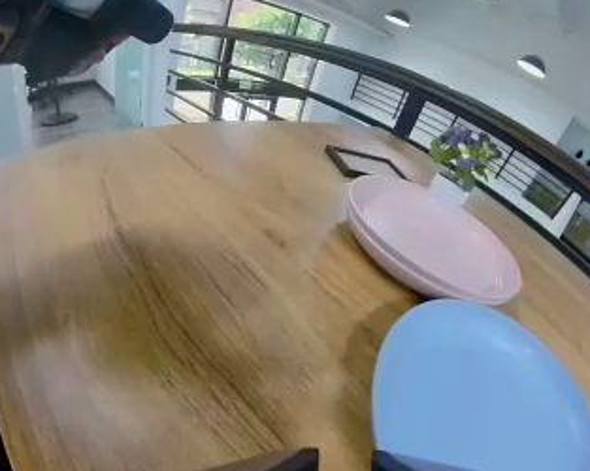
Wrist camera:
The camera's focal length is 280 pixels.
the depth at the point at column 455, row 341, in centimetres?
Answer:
21.4 centimetres
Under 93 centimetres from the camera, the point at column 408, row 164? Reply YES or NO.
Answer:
YES
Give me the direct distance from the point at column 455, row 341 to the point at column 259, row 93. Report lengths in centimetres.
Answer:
612.6 centimetres
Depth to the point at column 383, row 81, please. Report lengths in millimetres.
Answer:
1060 millimetres
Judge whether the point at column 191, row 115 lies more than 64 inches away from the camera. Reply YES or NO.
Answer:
YES
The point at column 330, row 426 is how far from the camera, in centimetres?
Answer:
15.3 centimetres
